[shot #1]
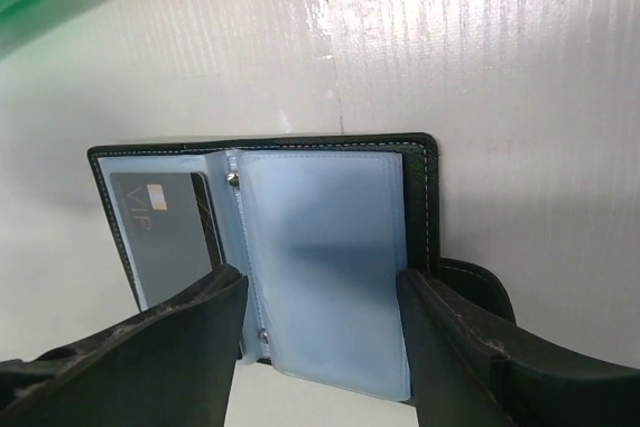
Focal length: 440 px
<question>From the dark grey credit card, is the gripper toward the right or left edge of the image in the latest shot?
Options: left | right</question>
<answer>right</answer>
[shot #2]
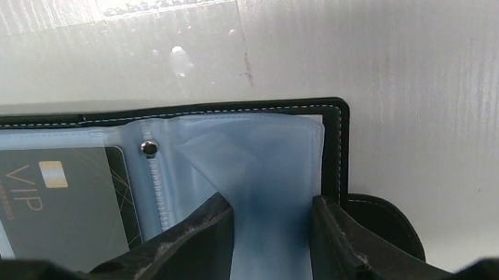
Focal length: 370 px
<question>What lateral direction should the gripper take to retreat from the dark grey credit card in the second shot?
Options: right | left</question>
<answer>right</answer>
